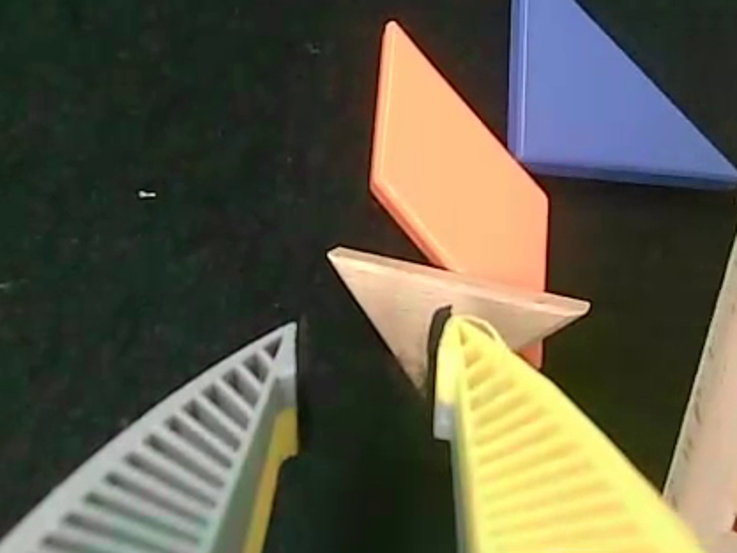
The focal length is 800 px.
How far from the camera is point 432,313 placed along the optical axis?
14.9 centimetres

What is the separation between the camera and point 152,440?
0.332 feet

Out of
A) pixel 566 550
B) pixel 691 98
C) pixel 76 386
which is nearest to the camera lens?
pixel 566 550

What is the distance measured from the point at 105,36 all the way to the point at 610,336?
4.70 inches

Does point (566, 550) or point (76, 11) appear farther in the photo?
point (76, 11)

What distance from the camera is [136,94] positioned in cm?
16.1

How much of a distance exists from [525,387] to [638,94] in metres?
0.08

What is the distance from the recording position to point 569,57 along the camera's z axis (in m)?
0.17

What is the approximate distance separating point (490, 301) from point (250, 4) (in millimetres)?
81

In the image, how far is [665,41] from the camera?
0.572 feet

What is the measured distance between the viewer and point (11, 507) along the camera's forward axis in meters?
0.15

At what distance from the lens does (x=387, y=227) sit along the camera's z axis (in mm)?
161

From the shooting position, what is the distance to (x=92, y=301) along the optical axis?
0.15 meters

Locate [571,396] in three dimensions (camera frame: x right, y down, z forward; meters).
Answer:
(0.039, 0.023, 0.159)

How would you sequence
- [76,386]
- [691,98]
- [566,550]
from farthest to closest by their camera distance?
[691,98], [76,386], [566,550]

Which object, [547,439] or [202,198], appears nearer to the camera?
[547,439]

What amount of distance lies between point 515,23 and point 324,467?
0.10 meters

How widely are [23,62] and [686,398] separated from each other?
148 mm

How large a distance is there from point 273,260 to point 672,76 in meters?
0.09

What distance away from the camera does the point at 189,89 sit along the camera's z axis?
0.533 ft

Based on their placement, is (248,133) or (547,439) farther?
(248,133)

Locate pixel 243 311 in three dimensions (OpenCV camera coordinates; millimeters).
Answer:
(-24, 7, 156)

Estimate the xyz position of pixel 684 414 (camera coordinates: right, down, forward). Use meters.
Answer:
(0.061, 0.027, 0.160)
